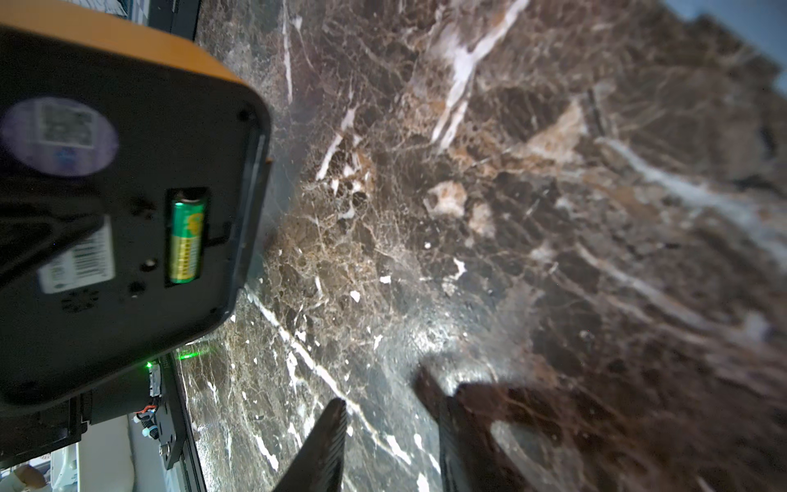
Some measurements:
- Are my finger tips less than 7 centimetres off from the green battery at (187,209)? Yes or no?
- no
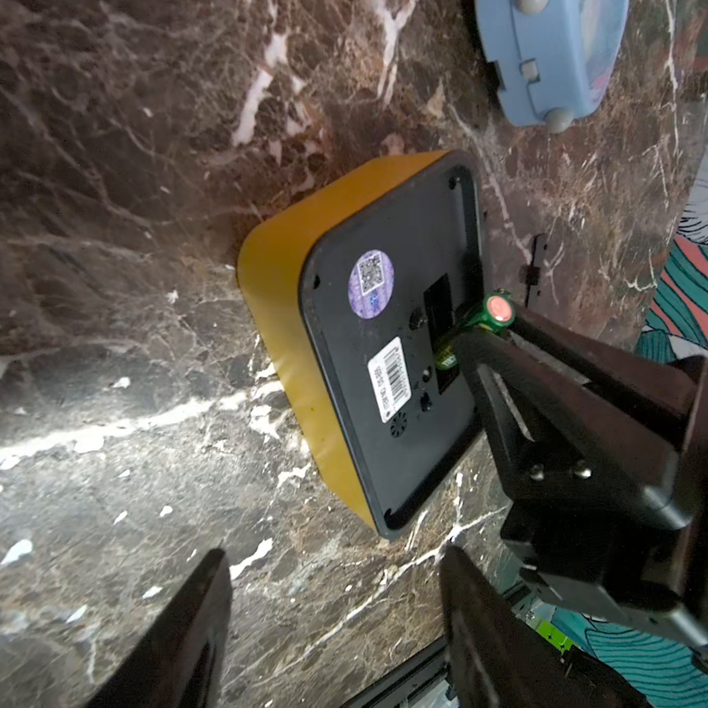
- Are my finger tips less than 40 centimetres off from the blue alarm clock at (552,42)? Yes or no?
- yes
